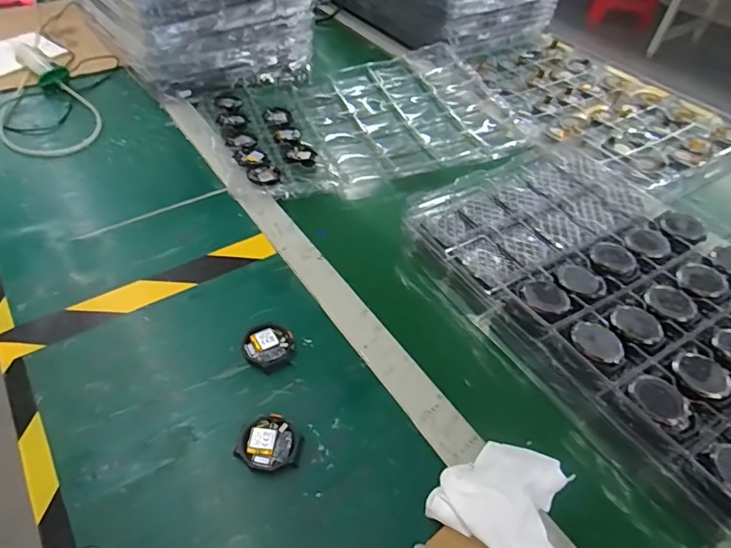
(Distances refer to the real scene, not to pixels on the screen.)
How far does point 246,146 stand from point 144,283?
27.2cm

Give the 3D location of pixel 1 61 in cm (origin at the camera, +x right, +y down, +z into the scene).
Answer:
(-65.1, -37.7, 84.0)

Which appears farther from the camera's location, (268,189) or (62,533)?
(268,189)

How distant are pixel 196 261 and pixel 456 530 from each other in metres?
0.39

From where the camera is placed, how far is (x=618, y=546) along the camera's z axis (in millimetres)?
436

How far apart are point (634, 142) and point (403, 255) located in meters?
0.43

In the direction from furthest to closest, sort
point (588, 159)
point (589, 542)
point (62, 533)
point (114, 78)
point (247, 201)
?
point (114, 78) → point (588, 159) → point (247, 201) → point (589, 542) → point (62, 533)

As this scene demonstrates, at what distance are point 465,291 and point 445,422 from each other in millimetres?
171

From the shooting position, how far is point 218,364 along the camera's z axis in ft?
1.45

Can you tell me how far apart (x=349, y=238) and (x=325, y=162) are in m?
0.14

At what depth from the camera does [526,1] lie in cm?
98.6

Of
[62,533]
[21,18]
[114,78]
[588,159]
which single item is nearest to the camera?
[62,533]

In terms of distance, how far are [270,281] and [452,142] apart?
380mm

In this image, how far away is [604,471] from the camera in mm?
460

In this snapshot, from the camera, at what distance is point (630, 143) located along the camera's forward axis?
777 millimetres

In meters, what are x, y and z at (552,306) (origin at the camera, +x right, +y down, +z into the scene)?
(0.180, 0.034, 0.478)

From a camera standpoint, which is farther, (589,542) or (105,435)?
(589,542)

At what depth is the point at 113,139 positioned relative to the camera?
0.71 meters

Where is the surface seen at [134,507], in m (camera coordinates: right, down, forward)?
(-0.183, 0.185, 0.351)

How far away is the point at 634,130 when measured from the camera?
814mm

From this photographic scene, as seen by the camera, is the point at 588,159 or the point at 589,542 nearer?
the point at 589,542

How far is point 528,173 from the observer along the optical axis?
2.153 ft

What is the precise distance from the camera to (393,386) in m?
0.45
